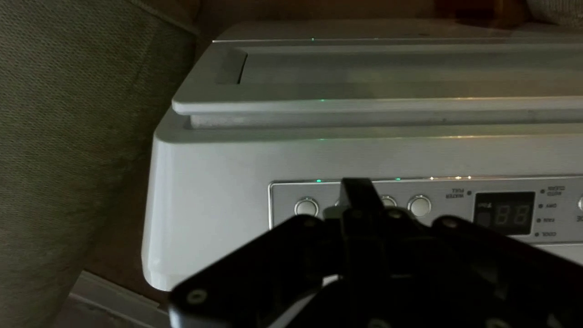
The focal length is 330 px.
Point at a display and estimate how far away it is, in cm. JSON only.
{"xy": [504, 212], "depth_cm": 21.5}
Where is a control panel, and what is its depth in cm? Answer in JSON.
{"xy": [441, 200], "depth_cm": 21.1}
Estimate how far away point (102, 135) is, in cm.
34.6
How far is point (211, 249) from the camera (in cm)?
21.4
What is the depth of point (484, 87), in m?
0.22
